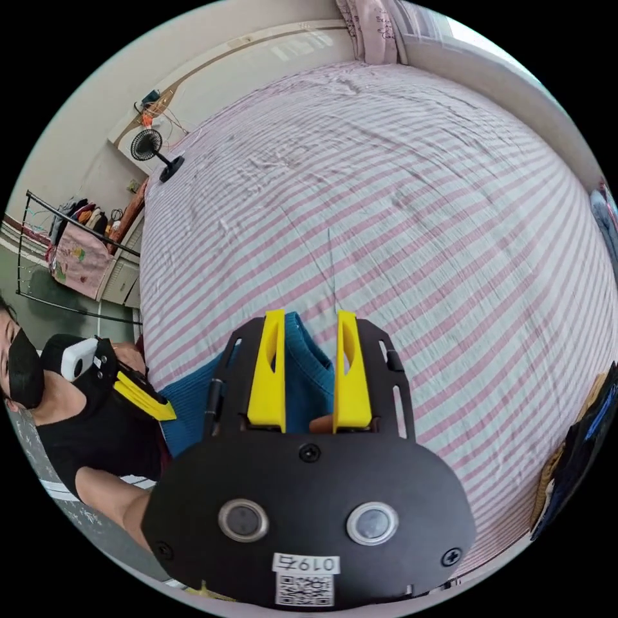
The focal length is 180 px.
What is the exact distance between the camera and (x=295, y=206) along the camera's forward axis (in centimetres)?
37.4

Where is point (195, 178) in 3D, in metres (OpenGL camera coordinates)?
(-0.556, 0.642, -0.609)

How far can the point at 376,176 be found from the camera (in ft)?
1.084

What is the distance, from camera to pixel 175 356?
1.288ft

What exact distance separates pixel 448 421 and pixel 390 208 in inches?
15.73

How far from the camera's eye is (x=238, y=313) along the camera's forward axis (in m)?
0.352

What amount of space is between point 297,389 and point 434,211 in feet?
1.342

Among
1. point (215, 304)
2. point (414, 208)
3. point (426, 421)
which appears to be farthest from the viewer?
point (215, 304)

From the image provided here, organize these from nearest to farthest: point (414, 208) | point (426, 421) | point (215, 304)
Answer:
point (426, 421) → point (414, 208) → point (215, 304)

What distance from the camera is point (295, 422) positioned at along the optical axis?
0.252 meters

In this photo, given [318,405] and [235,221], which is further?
[235,221]

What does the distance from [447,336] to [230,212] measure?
0.602 meters

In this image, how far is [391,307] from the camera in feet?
0.899

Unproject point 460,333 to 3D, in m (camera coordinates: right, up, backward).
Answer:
(0.238, -0.031, -0.232)

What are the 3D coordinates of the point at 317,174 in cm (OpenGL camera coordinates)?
(1.3, 35.7, -38.4)

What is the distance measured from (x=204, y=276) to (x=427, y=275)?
50.7 cm

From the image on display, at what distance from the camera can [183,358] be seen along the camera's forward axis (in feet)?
1.254

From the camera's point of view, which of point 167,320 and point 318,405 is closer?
point 318,405

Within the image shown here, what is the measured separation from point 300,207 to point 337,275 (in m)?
0.194

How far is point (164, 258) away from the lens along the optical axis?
0.528m

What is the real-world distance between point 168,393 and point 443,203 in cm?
73.0

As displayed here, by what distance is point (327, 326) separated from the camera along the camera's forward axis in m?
0.298

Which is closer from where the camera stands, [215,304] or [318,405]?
[318,405]
